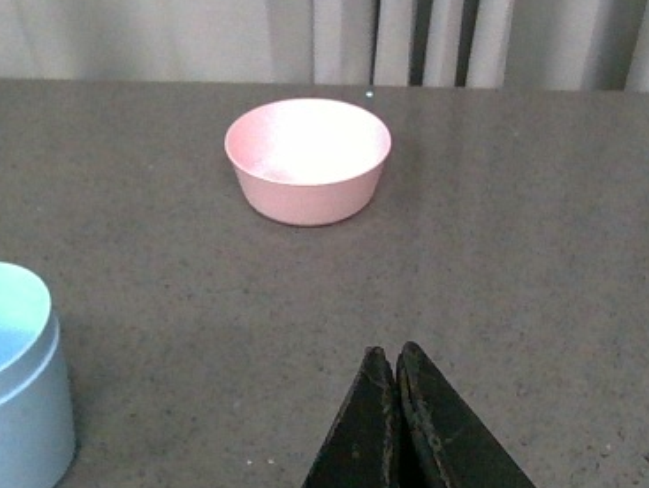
depth of the spot at pixel 487,221
=> 508 mm.
How far is the spot at pixel 149,36 from where the picture was taken?
=> 686 mm.
Depth estimate for the spot at pixel 329,248, please.
=> 484 mm.
Checking: how far is the spot at pixel 313,147 from my camera right now?
=> 572 mm.
